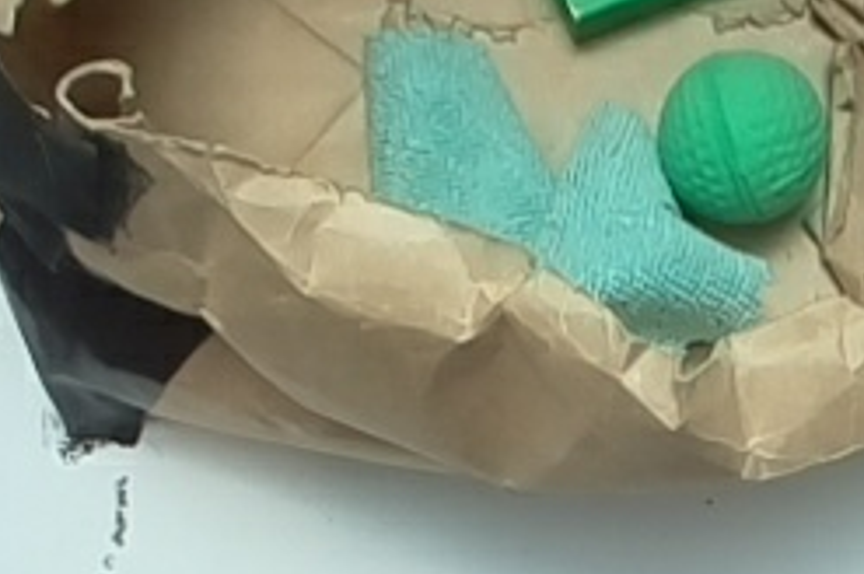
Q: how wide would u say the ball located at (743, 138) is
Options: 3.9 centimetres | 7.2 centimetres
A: 3.9 centimetres
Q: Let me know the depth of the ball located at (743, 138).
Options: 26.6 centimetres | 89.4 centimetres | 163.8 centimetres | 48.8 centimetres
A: 26.6 centimetres
